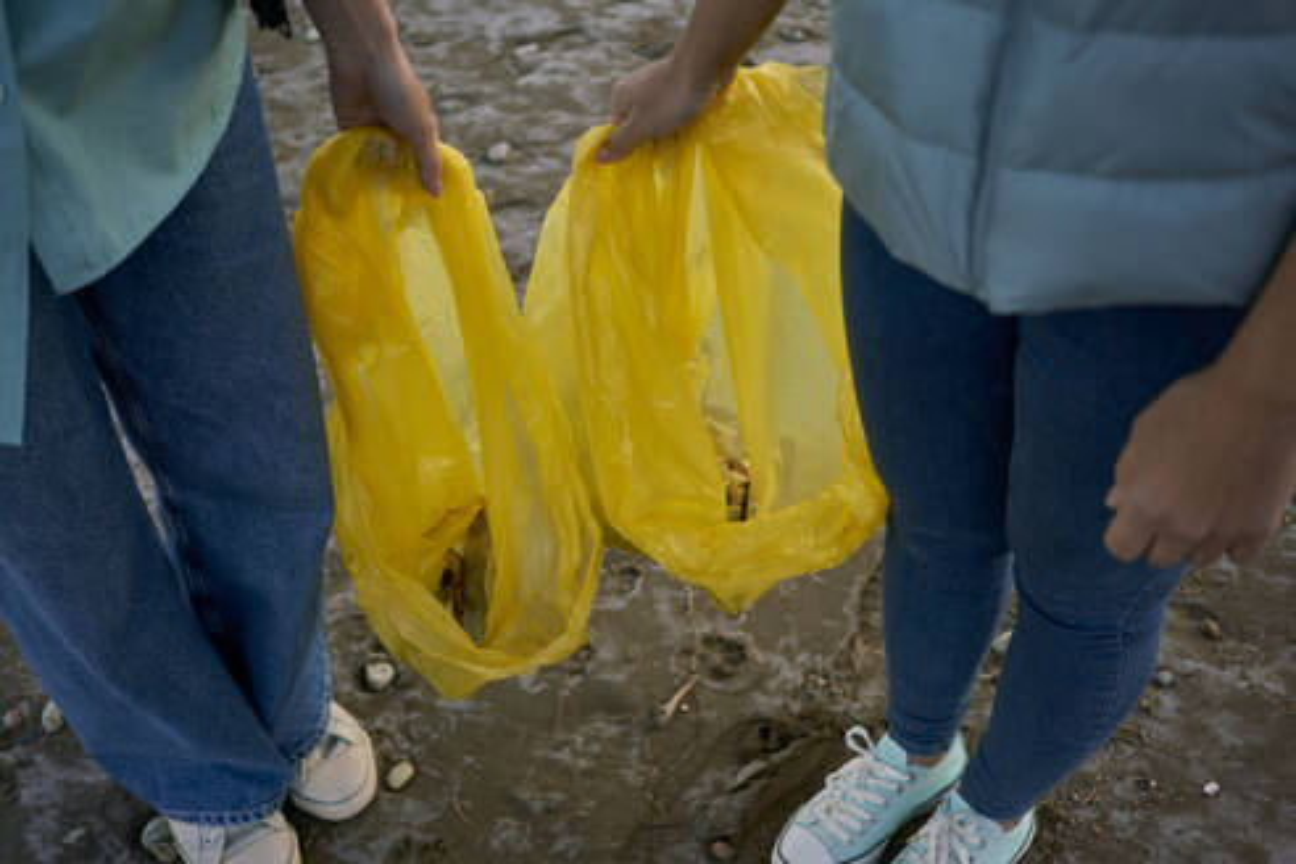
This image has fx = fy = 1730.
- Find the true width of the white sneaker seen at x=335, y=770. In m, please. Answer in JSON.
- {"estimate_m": 0.1}
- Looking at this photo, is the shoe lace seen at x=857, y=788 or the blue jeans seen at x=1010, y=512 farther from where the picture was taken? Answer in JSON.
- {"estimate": "shoe lace"}
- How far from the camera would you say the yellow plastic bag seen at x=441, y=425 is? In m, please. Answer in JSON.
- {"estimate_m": 1.6}
